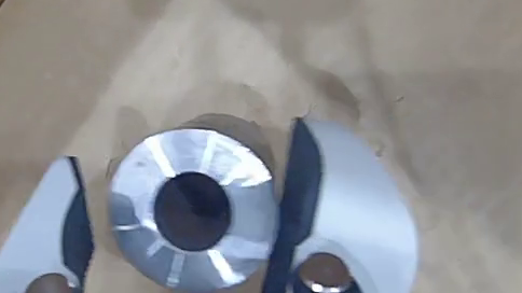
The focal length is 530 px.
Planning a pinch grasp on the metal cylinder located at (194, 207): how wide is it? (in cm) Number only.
3.8
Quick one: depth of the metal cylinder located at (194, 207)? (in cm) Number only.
11.9
